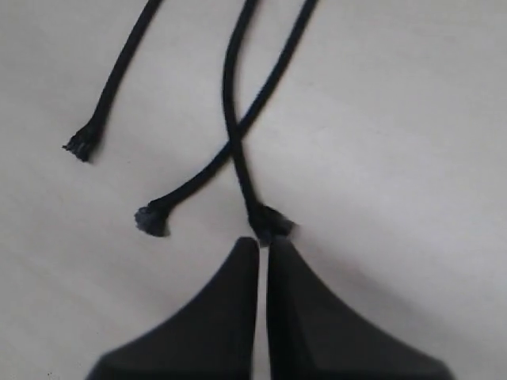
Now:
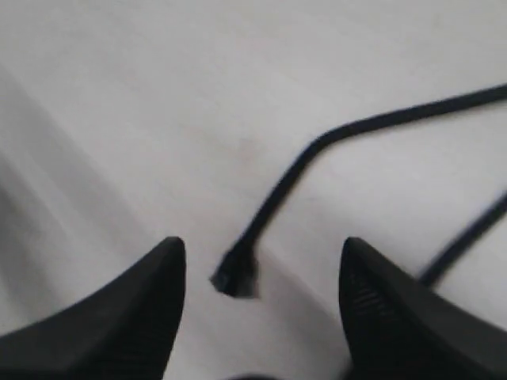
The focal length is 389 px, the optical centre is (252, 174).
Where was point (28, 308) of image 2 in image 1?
out of view
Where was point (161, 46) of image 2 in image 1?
out of view
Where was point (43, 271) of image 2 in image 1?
out of view
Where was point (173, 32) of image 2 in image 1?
out of view
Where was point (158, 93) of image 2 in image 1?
out of view
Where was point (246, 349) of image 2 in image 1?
[31, 100]
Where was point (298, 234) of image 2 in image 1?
[58, 12]
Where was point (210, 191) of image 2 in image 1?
out of view
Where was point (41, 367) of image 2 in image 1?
on the gripper
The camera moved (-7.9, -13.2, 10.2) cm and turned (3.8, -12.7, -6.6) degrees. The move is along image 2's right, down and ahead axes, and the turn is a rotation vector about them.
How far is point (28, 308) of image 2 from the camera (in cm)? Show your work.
Same point in image 1: out of view, so can't triangulate
Depth by eye ≈ 25.0 cm
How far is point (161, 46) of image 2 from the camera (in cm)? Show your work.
Same point in image 1: out of view, so can't triangulate
Depth by eye ≈ 24.1 cm
